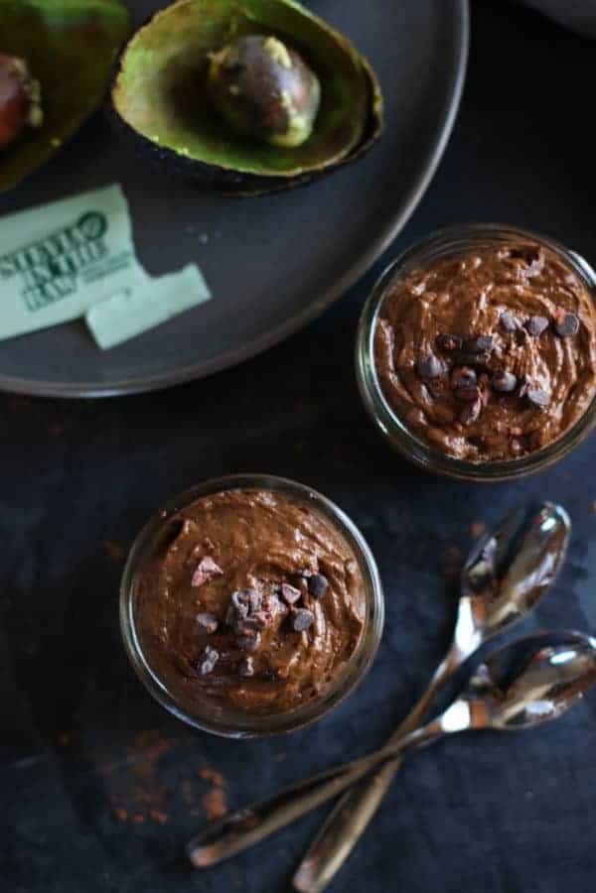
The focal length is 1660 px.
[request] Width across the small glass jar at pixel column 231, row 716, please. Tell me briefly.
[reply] Maybe 7.7 centimeters.
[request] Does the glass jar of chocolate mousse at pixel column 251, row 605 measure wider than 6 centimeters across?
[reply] yes
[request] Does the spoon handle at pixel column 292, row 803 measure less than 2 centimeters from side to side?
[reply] yes
